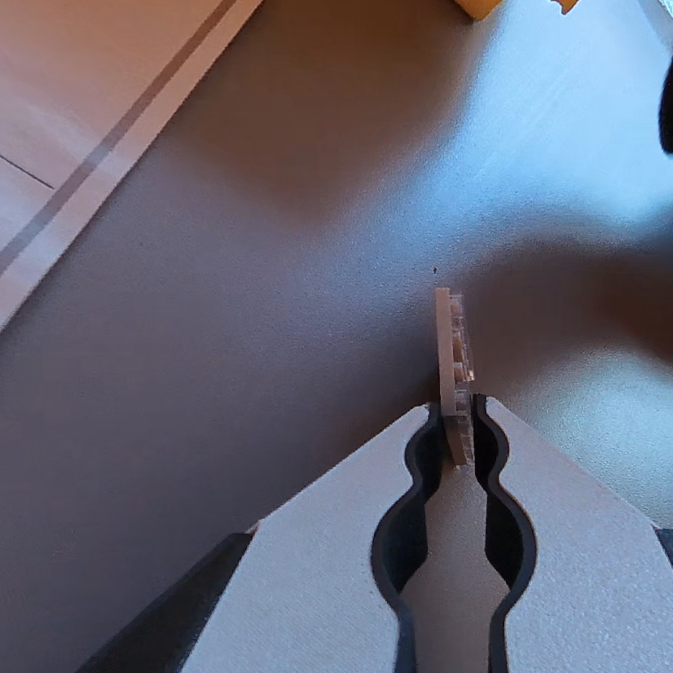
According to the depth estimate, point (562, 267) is 22 cm from the camera.
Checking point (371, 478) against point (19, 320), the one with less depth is point (371, 478).
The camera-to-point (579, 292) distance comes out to 22 cm.
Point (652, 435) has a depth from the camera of 21 cm.
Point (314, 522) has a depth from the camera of 10 cm.
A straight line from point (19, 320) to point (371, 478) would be 7 cm long.
